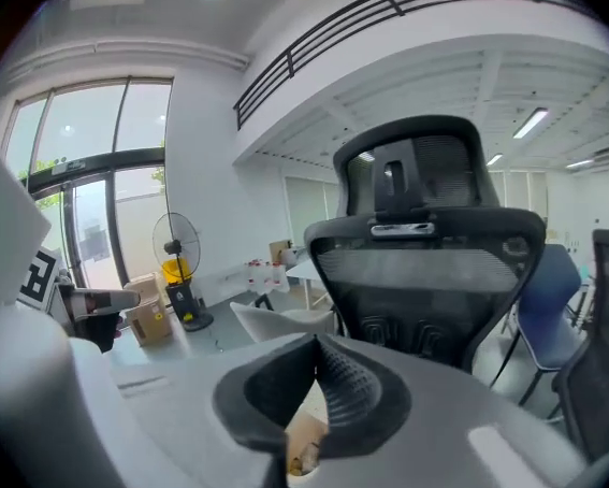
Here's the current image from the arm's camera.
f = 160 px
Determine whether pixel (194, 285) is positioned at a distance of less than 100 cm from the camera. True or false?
false
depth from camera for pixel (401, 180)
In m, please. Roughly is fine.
~0.19 m
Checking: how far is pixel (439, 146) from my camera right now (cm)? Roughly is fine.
~18 cm
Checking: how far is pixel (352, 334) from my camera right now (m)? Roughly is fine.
~0.49 m
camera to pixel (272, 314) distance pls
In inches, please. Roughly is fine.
~21 in
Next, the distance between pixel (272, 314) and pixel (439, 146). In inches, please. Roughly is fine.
~24 in
